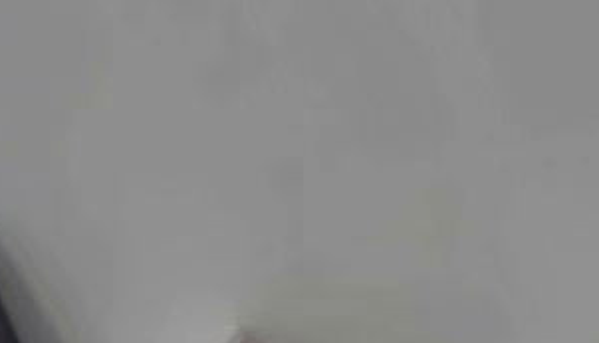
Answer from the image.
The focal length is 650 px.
Input: Estimate the distance from the camera to point x=177, y=159. [cm]
Output: 74.1
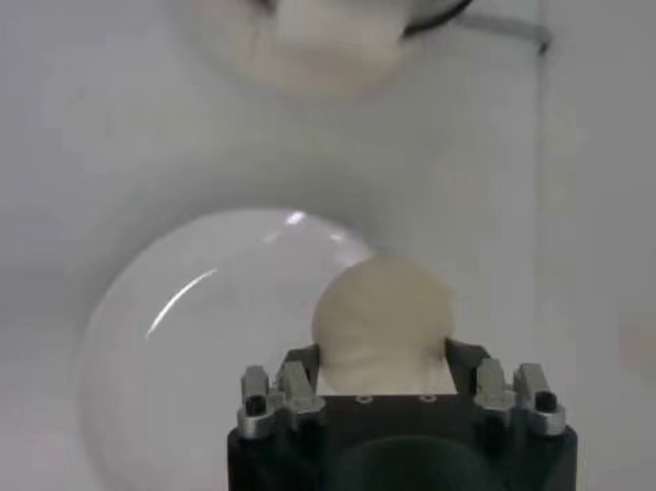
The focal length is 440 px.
Input: Estimate the distance from the camera to point x=3, y=340. [cm]
Output: 38.5
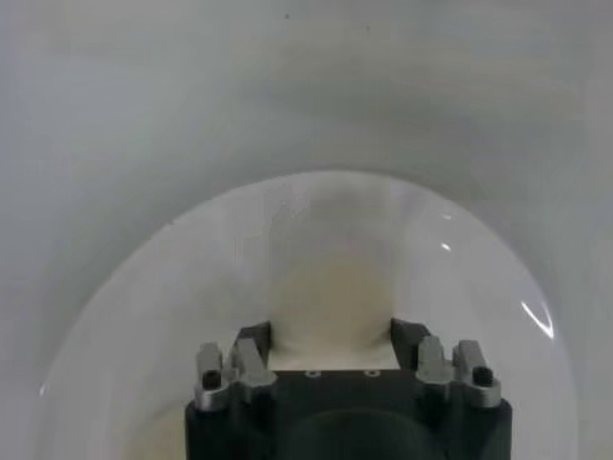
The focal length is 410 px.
Input: Estimate the distance from the camera to point x=312, y=55. [cm]
Output: 25.3
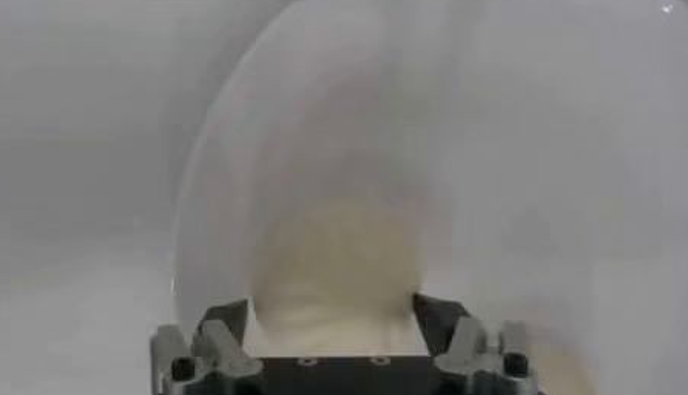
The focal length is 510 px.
Input: Estimate the distance from the camera to point x=546, y=147. [cm]
Output: 27.1
